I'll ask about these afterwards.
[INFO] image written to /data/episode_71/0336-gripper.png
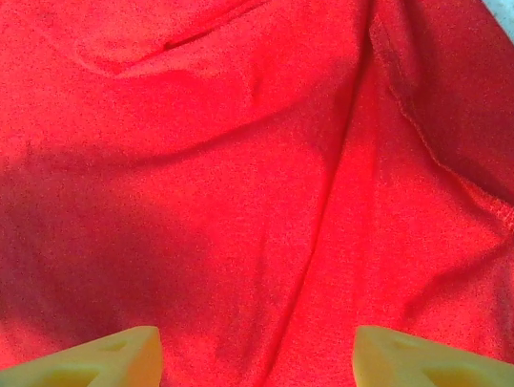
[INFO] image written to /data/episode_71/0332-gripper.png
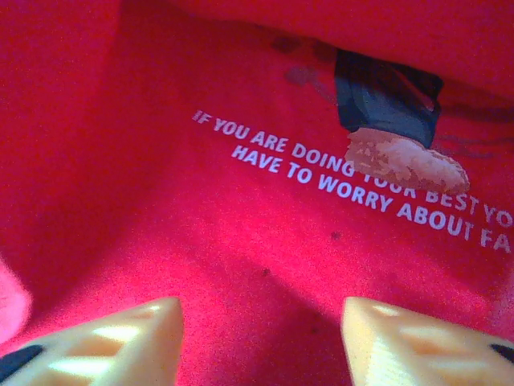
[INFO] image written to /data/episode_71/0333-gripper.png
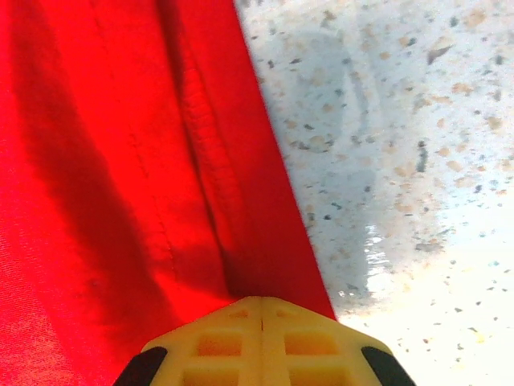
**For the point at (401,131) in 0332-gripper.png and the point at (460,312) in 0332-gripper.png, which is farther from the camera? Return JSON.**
{"value": "point at (401,131) in 0332-gripper.png"}

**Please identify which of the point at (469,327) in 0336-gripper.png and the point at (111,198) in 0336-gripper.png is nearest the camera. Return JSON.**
{"value": "point at (469,327) in 0336-gripper.png"}

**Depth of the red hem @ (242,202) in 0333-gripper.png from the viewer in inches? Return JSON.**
{"value_in": 3.3}

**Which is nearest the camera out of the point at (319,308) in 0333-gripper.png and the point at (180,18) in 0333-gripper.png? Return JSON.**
{"value": "point at (180,18) in 0333-gripper.png"}

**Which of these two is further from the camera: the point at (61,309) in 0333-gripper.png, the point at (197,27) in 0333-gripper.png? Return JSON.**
{"value": "point at (61,309) in 0333-gripper.png"}

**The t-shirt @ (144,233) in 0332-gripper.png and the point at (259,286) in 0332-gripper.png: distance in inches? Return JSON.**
{"value_in": 2.4}

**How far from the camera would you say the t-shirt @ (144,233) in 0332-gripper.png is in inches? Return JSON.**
{"value_in": 6.0}

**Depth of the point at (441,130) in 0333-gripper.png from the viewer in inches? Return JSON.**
{"value_in": 3.0}

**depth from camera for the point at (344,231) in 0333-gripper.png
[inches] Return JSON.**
{"value_in": 3.4}

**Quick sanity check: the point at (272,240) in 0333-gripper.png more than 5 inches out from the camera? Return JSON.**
{"value": false}

